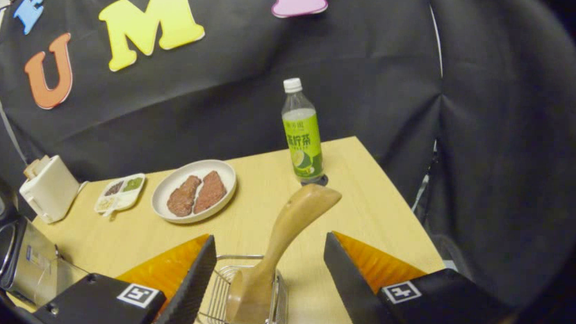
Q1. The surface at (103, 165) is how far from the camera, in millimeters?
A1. 630mm

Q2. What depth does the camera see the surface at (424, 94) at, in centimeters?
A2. 62.6cm

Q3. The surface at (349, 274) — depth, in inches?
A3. 4.1in

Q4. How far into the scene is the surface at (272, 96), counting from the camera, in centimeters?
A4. 60.7cm

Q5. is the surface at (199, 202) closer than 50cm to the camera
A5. Yes

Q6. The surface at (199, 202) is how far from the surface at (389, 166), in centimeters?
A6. 66.8cm

